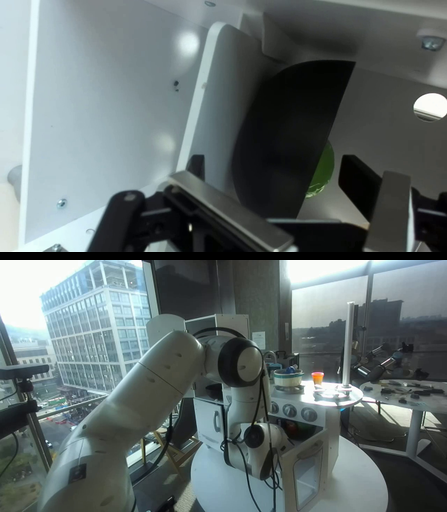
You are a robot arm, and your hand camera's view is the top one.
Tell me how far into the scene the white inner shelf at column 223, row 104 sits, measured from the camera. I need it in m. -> About 0.166 meters.
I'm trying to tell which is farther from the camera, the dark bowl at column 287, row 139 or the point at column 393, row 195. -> The dark bowl at column 287, row 139.
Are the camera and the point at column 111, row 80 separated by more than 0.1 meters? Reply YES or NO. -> YES.
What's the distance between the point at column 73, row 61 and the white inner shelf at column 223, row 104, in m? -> About 0.141 meters.
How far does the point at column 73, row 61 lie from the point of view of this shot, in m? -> About 0.214 meters.
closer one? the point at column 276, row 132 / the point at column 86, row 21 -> The point at column 276, row 132.
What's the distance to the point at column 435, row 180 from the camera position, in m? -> About 0.328 meters.
